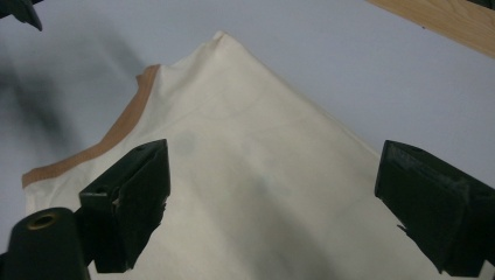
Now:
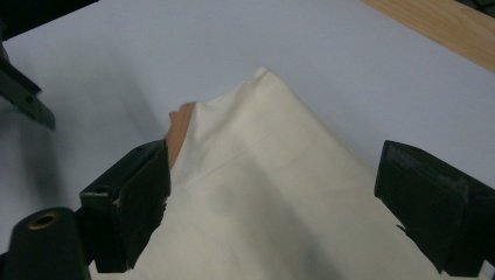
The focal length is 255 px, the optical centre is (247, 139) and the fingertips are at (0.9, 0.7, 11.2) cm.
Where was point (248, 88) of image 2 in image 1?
[207, 50]
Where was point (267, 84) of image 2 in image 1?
[225, 46]
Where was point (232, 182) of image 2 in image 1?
[195, 128]
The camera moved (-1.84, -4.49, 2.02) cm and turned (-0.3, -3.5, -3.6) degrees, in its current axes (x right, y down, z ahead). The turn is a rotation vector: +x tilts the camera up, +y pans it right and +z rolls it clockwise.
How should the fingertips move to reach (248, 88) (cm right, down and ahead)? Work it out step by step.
In image 1: (207, 50)
Lens distortion: small
Corrected for the turn = (207, 50) rotated by (0.3, 3.5, 3.6) degrees = (228, 47)
Parallax in y = 47 - 88 = -41 px
Pixels from centre = 47 - 139 = -92 px
Depth = (focal length * move down - pixels from centre * move ahead) / parallax = (255 * (-4.49) - (-92) * 2.02) / (-41) = (-1144.95 - (-185.84)) / (-41) = -959.11 / (-41) = 23.4 cm
Right of the camera = (x - centre x) * depth / focal length = (248 - 247) * 23.4 / 255 = 0.1 cm
Down from the camera = (y - centre y) * depth / focal length = (88 - 139) * 23.4 / 255 = -4.7 cm
From the fingertips = (right, down, depth) - fingertips = (0.1, -4.7, 23.4) - (0.9, 0.7, 11.2) = (-0.8, -5.4, 12.2) cm
Would closing now pinch that exact spot? no
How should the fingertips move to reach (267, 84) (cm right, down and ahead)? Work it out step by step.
In image 1: (225, 46)
Lens distortion: small
Corrected for the turn = (225, 46) rotated by (0.3, 3.5, 3.6) degrees = (247, 44)
Parallax in y = 44 - 84 = -40 px
Pixels from centre = 44 - 139 = -95 px
Depth = (focal length * move down - pixels from centre * move ahead) / parallax = (255 * (-4.49) - (-95) * 2.02) / (-40) = (-1144.95 - (-191.9)) / (-40) = -953.05 / (-40) = 23.8 cm
Right of the camera = (x - centre x) * depth / focal length = (267 - 247) * 23.8 / 255 = 1.9 cm
Down from the camera = (y - centre y) * depth / focal length = (84 - 139) * 23.8 / 255 = -5.1 cm
From the fingertips = (right, down, depth) - fingertips = (1.9, -5.1, 23.8) - (0.9, 0.7, 11.2) = (1.0, -5.8, 12.6) cm
Would closing now pinch that exact spot? no
